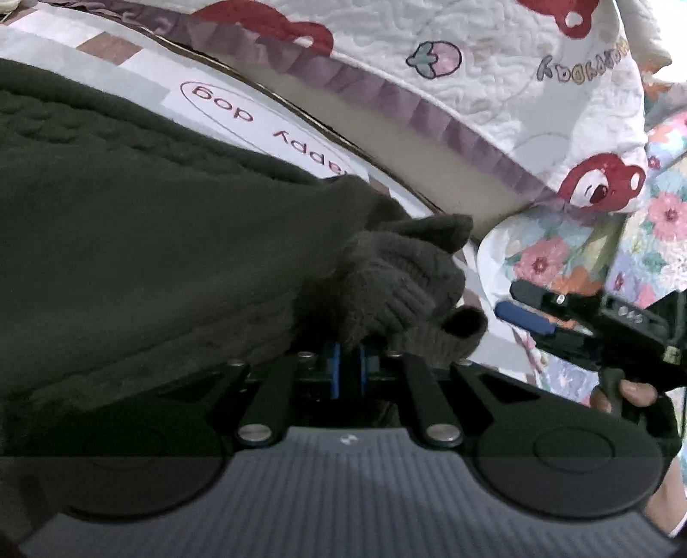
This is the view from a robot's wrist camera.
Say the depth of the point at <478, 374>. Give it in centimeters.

8.7 cm

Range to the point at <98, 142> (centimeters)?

16.3 cm

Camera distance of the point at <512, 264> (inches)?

27.3 in

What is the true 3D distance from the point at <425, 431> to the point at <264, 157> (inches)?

11.3 in

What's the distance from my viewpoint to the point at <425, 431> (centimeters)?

6.1 cm

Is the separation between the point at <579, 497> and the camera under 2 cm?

No

